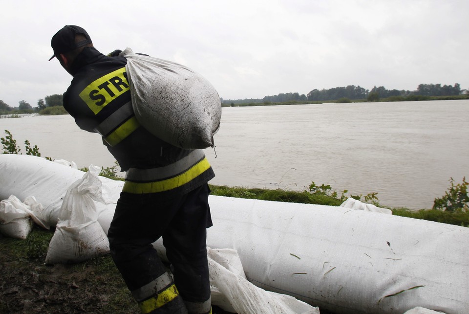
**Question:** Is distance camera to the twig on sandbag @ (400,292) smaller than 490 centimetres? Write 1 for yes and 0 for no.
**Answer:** 1

